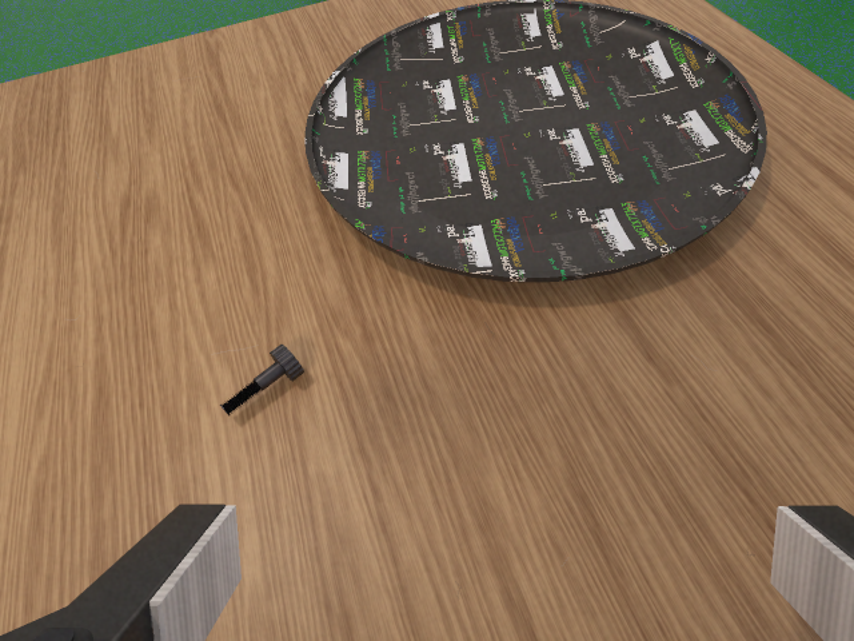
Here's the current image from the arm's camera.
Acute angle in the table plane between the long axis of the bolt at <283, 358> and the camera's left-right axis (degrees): 43
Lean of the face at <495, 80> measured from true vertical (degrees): 90
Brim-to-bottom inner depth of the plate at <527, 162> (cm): 1.4
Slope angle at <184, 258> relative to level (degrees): 0
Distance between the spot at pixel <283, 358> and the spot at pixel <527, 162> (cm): 15.8
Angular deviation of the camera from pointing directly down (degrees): 35
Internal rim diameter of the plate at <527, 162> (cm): 22.1
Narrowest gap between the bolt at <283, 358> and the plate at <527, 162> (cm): 6.0
